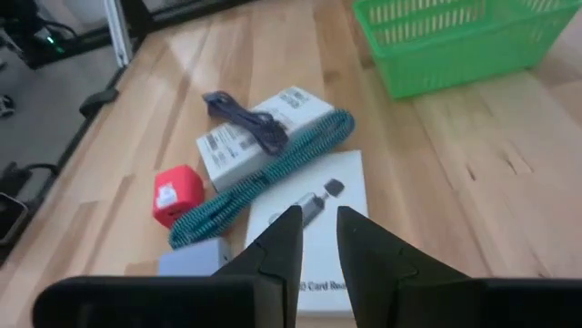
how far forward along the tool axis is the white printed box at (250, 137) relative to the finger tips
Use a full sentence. Projected onto the approach axis, the distance from the fingertips to the white printed box at (250, 137) comes to 14.9 centimetres.
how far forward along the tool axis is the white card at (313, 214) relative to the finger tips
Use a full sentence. Projected onto the approach axis, the distance from the fingertips to the white card at (313, 214) comes to 8.3 centimetres.
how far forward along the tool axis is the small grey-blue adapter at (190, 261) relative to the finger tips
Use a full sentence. Projected onto the approach axis, the distance from the fingertips to the small grey-blue adapter at (190, 261) comes to 6.4 centimetres.
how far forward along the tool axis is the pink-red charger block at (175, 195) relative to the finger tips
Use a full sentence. Projected onto the approach axis, the distance from the fingertips to the pink-red charger block at (175, 195) comes to 11.0 centimetres.
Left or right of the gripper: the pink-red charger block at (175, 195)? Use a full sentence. Compared with the jaws, the pink-red charger block at (175, 195) is off to the left.
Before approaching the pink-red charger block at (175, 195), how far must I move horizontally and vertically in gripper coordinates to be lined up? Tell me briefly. Shift 10.0 centimetres left and 4.6 centimetres down.
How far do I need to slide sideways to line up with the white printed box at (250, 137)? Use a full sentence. The side offset from the fingertips to the white printed box at (250, 137) works out to 4.6 centimetres left.
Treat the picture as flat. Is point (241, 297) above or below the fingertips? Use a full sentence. Point (241, 297) appears below the fingertips in the picture.
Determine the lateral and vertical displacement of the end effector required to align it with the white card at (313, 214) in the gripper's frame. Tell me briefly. You'd move 0.4 centimetres right and 4.7 centimetres down.
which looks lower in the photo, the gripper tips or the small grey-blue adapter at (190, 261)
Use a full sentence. In the photo, the small grey-blue adapter at (190, 261) appears lower than the gripper tips.
